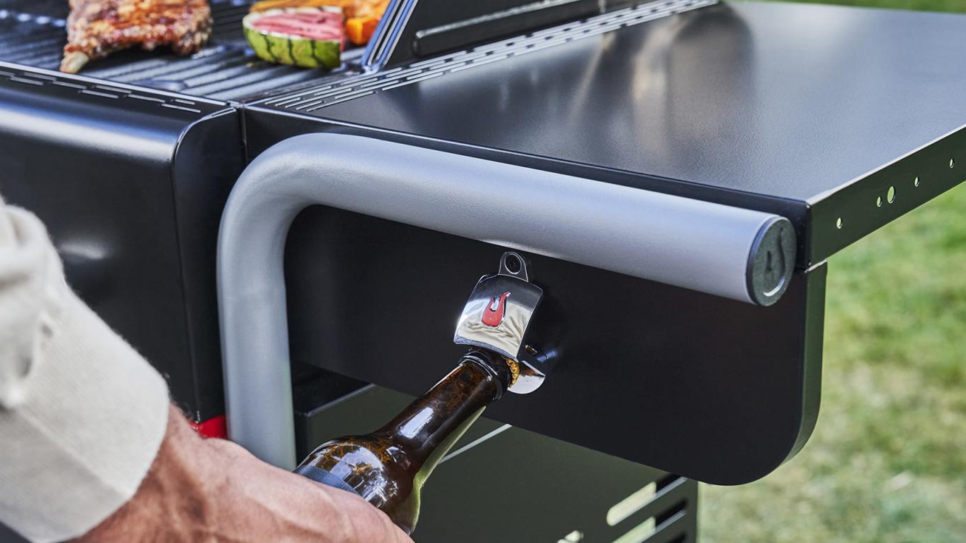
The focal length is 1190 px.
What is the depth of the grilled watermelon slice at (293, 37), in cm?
117.5
